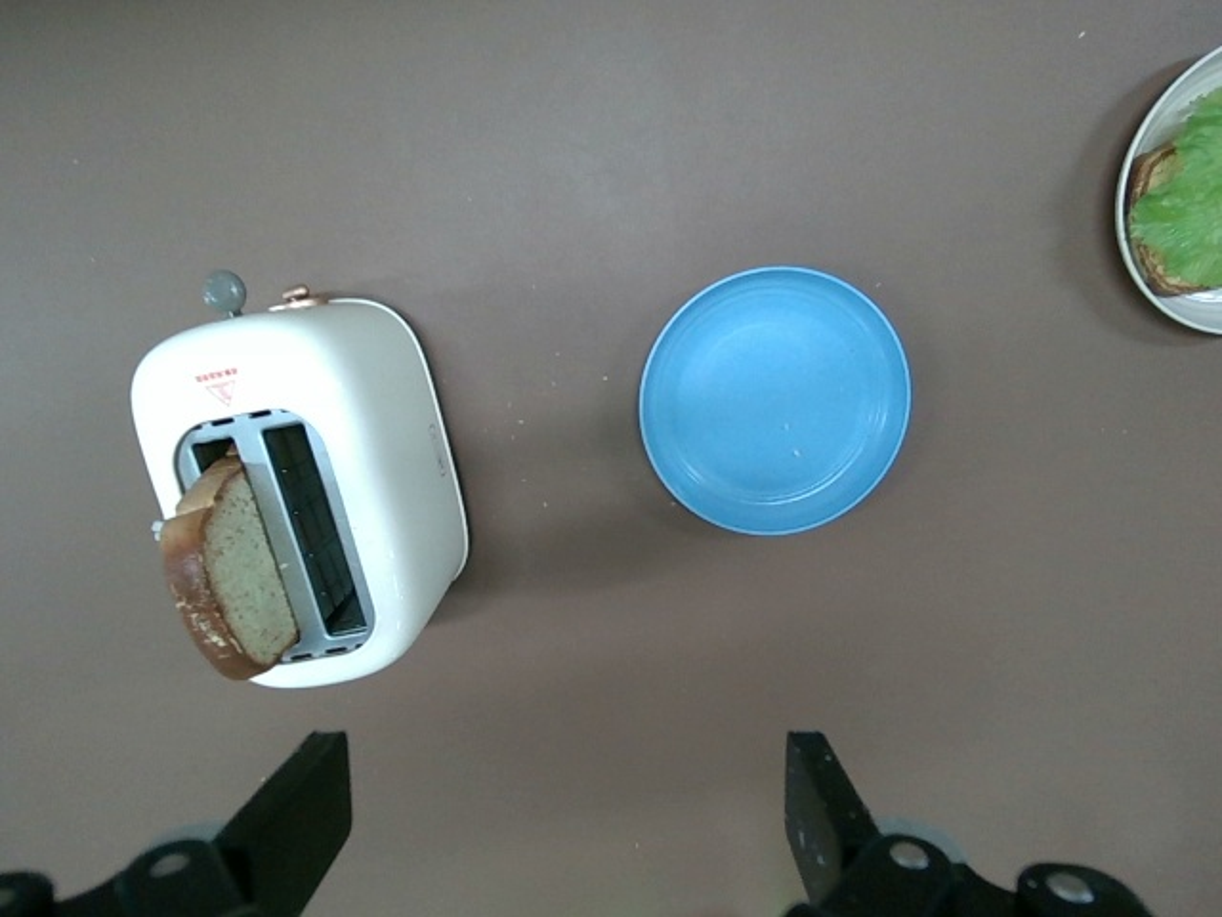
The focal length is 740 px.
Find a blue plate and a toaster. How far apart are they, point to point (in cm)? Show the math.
Blue plate: pixel (774, 386), depth ≈ 55.1 cm
Toaster: pixel (316, 383), depth ≈ 40.1 cm
Offset in the image plane ≈ 28.1 cm
Depth offset = 55.1 - 40.1 = 15.0 cm
Distance = sqrt(offset in the image plane^2 + depth offset^2) = sqrt(28.1^2 + 15.0^2) = 31.9 cm
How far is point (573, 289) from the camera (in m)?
0.542
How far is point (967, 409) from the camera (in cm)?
56.2
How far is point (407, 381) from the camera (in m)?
0.497
